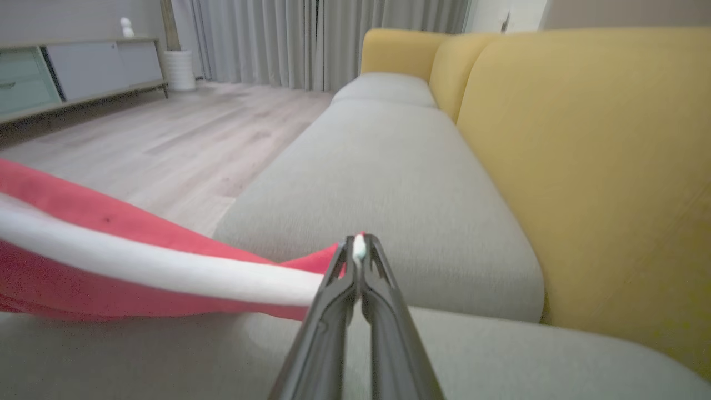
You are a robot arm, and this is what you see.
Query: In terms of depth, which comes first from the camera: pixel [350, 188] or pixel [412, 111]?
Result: That's pixel [350, 188].
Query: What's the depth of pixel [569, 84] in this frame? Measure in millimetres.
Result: Somewhere near 481 millimetres.
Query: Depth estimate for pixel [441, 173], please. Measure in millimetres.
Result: Approximately 607 millimetres.
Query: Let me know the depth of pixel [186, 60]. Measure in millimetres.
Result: Its depth is about 2578 millimetres.
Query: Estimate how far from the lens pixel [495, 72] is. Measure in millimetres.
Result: I'd estimate 869 millimetres.
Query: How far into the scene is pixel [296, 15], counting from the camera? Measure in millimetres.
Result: That's 2851 millimetres.
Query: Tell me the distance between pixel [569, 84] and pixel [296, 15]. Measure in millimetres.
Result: ~3227 millimetres
